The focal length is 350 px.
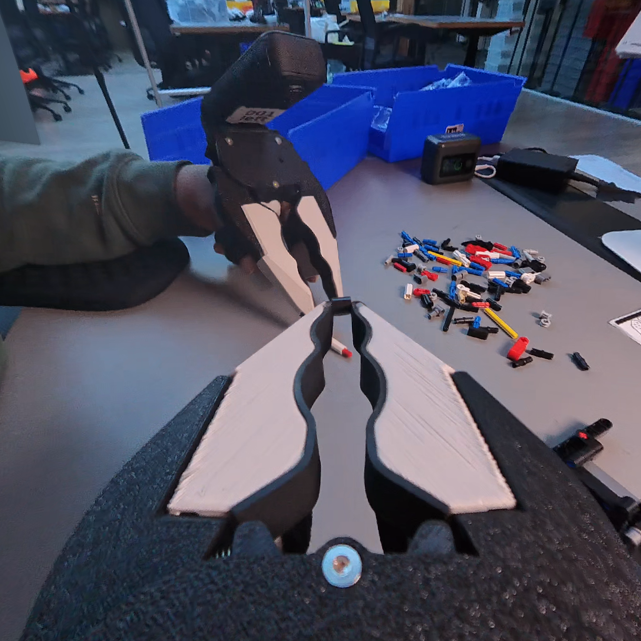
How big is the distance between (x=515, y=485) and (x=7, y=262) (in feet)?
1.449

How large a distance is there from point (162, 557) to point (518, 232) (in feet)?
1.530

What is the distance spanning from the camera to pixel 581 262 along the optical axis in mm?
357

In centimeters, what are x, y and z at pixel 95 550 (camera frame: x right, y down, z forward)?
(-3.6, 3.8, 5.8)

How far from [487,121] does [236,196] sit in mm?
587

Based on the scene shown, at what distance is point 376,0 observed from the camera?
14.878 ft

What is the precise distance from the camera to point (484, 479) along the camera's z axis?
0.064 metres

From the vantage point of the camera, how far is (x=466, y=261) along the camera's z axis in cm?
36.0

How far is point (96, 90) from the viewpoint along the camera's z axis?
4856 mm

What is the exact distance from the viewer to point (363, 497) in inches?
7.56

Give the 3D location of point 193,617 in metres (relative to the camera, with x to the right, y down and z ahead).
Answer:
(-0.016, 0.040, 0.045)

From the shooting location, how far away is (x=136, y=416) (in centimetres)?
24.5

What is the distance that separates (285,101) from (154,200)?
0.165 m

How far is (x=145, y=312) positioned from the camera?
0.333 metres

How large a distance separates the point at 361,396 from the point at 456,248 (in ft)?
0.753

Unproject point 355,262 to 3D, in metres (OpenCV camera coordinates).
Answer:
(0.041, -0.062, 0.382)

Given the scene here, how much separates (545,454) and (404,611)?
45 millimetres

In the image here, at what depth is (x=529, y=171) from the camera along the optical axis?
517 millimetres
